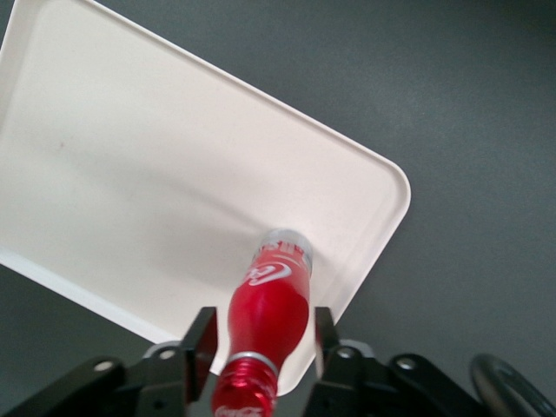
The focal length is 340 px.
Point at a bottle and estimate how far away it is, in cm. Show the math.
Pixel: (270, 295)
Edges: (227, 319), (303, 333)
Size in the image = √((303 − 227)² + (333 − 319)²) = 77 px
Actual size ≈ 3.9 cm
Depth = focal length × actual size ÷ size in the image = 340 × 3.9 ÷ 77 = 17.2 cm
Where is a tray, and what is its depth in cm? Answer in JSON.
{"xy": [131, 174], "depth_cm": 29.8}
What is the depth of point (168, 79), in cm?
27.8
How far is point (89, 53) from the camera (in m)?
0.28
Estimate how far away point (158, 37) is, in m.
0.27
